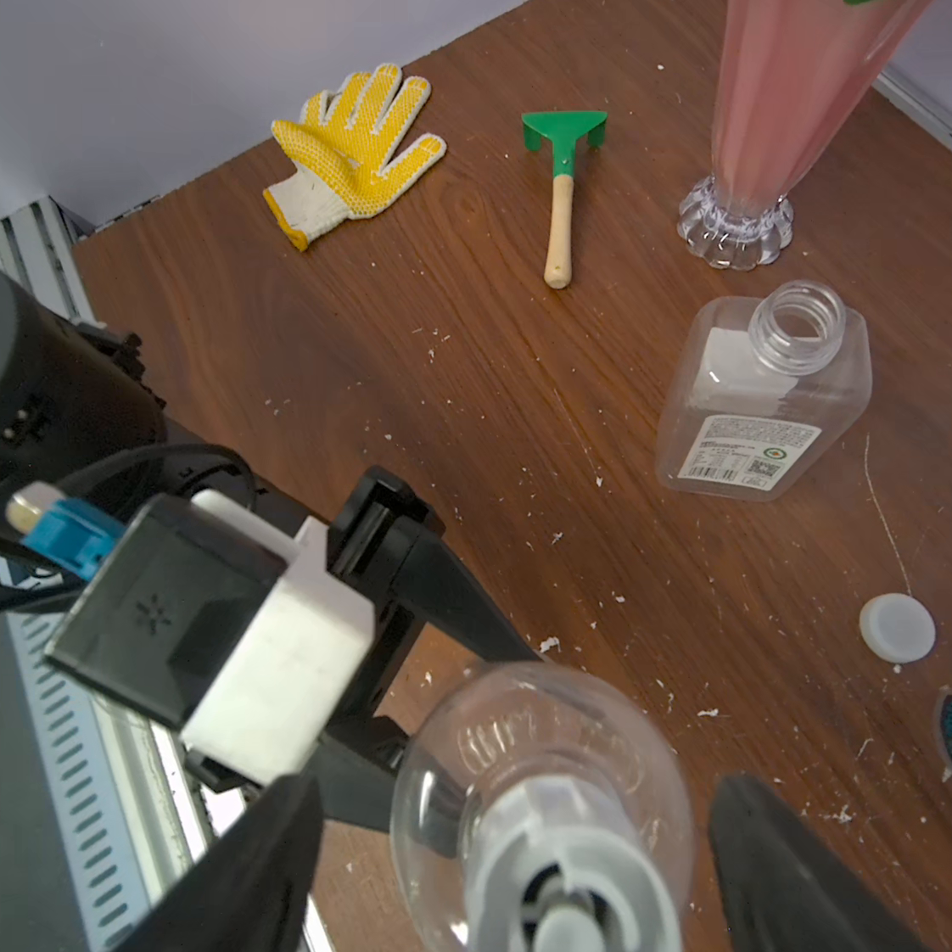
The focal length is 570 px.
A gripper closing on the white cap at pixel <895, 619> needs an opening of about 5 centimetres.
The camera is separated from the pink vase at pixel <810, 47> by 31 centimetres.
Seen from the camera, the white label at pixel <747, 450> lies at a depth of 34 centimetres.
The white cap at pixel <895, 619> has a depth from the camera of 37 centimetres.
